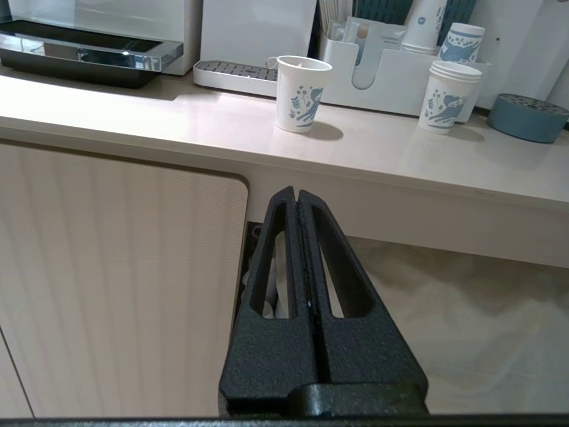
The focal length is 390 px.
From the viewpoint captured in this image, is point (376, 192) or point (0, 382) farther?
point (0, 382)

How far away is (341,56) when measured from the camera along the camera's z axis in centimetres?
63.1

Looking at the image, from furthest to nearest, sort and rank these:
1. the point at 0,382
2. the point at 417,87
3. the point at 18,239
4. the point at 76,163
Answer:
the point at 0,382 > the point at 417,87 > the point at 18,239 > the point at 76,163

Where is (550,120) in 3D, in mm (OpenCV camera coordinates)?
(446, -156, 674)

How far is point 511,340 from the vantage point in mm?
768

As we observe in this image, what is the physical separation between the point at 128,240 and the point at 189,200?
11.6 cm

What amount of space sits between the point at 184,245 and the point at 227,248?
0.199 ft

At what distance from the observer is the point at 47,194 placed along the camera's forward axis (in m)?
0.49

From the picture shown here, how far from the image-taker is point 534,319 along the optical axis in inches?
30.07

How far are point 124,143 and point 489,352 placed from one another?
30.05 inches

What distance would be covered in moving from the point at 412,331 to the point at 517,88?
0.50m

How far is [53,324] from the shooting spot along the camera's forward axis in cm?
63.5

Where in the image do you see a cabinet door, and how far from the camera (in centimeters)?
[90, 284], 58.3 centimeters

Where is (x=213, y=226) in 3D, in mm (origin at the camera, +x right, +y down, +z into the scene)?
(-95, 17, 518)

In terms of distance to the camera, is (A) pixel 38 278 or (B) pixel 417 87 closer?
(A) pixel 38 278

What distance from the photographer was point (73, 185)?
1.589 ft

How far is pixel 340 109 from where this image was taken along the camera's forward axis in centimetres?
67.1

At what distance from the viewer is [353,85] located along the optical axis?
2.160 feet
